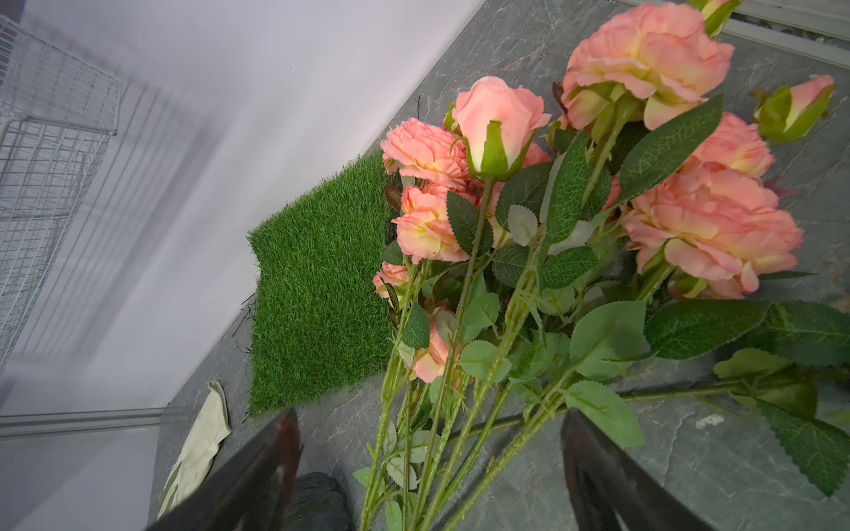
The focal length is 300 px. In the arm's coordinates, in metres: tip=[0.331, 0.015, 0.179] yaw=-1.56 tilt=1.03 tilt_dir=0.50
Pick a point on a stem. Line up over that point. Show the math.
Stem: pixel (429, 472)
Going straight down, the gripper lands at: (555, 413)
Error right in the image ≈ -0.103 m
Error up in the image ≈ -0.044 m
Image right, in the arm's axes = (cos(yaw), sin(yaw)) = (cos(-1.56), sin(-1.56)) = (0.011, -1.000)
Image up, in the arm's axes = (-sin(yaw), cos(yaw)) = (1.000, 0.011)
Move = error right × image right + error up × image up = -0.103 × (0.011, -1.000) + (-0.044) × (1.000, 0.011) = (-0.045, 0.103) m
Goal = tip + move = (0.331, 0.015) + (-0.045, 0.103) = (0.286, 0.118) m
Distance to move = √((-0.045)² + 0.103²) = 0.112 m
Already lined up (within 0.02 m)? 0.112 ≥ 0.02, so no
